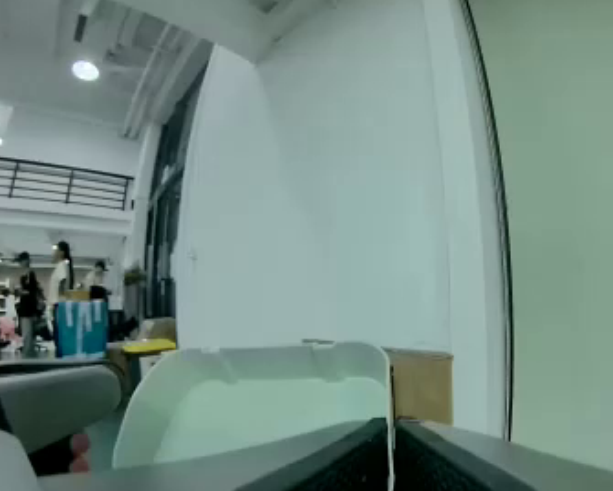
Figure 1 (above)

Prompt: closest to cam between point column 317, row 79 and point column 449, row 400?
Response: point column 449, row 400

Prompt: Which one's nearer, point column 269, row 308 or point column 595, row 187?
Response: point column 595, row 187

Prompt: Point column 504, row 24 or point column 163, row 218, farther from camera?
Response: point column 163, row 218

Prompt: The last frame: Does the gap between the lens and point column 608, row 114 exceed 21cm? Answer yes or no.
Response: yes

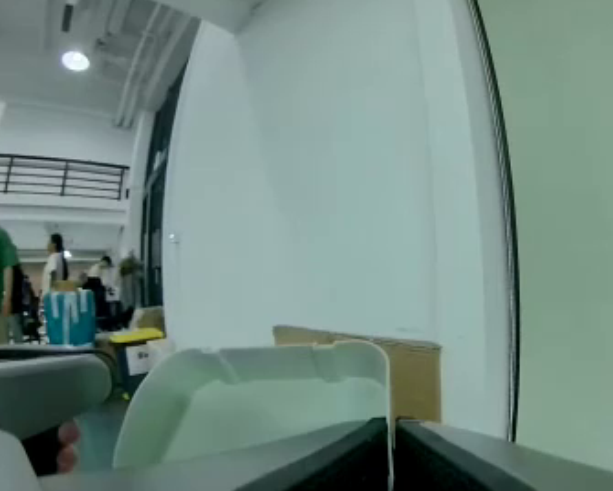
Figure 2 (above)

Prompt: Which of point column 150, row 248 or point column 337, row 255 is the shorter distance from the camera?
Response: point column 337, row 255

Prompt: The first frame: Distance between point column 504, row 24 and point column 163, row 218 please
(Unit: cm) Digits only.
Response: 520.3

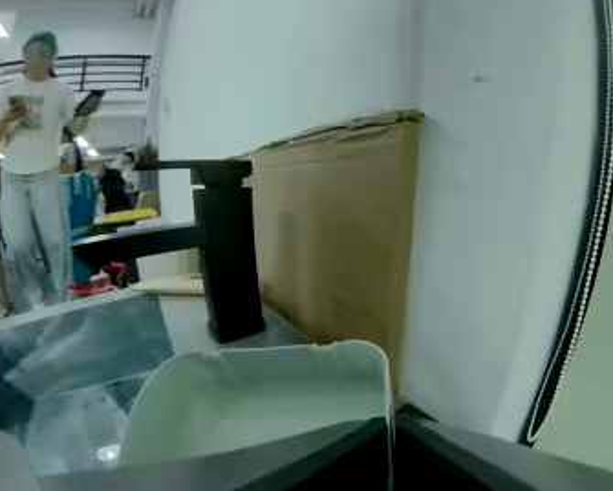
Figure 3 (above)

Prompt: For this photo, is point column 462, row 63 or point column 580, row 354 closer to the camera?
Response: point column 462, row 63

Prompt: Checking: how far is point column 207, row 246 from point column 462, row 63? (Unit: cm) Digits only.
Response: 25.5

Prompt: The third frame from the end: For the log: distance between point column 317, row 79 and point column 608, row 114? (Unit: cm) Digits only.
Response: 121.9

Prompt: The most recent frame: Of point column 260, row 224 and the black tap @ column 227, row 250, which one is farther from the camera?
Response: point column 260, row 224

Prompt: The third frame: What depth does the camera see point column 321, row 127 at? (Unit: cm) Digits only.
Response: 26.6

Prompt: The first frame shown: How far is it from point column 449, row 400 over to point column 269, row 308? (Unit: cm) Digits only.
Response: 89.4

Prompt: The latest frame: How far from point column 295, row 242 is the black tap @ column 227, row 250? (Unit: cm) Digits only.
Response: 8.2

